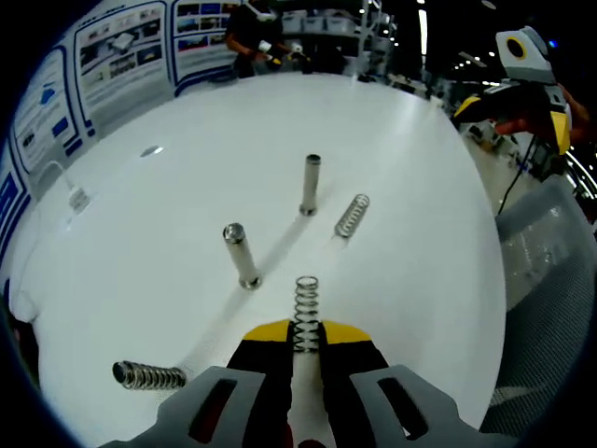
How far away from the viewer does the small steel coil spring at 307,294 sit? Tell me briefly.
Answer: Maybe 135 millimetres.
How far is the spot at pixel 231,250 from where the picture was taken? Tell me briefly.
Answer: The depth is 99 millimetres.
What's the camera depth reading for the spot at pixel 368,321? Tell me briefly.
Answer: 122 millimetres.
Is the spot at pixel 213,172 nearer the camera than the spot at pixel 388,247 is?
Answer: No
